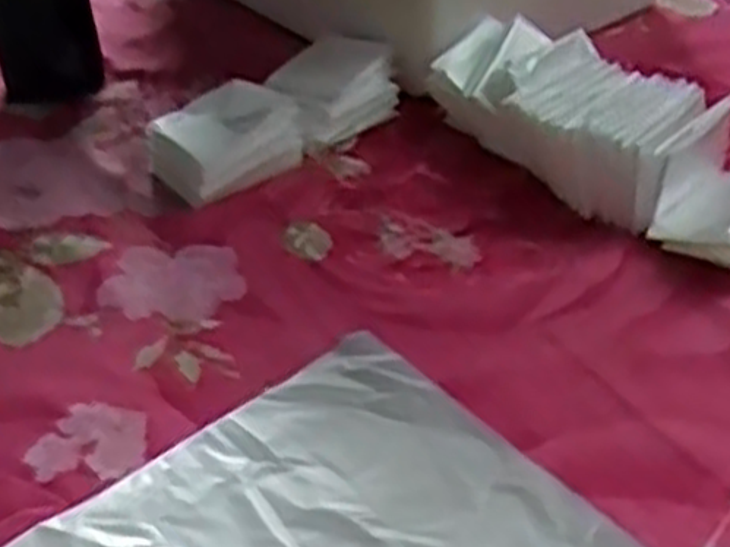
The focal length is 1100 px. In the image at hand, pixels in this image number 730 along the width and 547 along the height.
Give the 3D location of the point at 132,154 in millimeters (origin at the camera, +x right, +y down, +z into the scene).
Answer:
(-155, -80, 734)

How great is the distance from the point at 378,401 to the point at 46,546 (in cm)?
17.5

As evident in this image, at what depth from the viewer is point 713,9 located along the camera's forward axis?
895 millimetres

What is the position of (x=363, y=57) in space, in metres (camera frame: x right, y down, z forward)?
(-0.001, -0.145, 0.743)

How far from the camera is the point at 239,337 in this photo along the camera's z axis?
24.51 inches

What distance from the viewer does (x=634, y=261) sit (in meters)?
0.650

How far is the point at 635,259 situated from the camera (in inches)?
25.65

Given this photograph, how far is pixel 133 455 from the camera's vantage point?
1.783 ft

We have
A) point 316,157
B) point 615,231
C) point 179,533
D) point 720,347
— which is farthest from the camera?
point 316,157

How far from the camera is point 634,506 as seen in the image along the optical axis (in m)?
0.519

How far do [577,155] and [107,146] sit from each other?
309mm

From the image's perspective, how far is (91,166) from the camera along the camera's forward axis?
71.0 cm

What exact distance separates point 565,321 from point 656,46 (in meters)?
0.302

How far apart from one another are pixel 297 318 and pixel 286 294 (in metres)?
0.025

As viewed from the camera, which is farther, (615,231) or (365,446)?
(615,231)

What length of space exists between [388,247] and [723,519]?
255mm

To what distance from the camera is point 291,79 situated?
2.414 ft

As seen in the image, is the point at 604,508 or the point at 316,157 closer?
the point at 604,508

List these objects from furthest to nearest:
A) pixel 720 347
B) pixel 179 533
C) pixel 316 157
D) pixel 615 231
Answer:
pixel 316 157, pixel 615 231, pixel 720 347, pixel 179 533

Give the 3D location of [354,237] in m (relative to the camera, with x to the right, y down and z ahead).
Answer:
(-0.006, -0.022, 0.689)

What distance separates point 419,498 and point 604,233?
23.4 centimetres

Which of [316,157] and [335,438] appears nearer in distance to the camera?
[335,438]

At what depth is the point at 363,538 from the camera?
501 millimetres
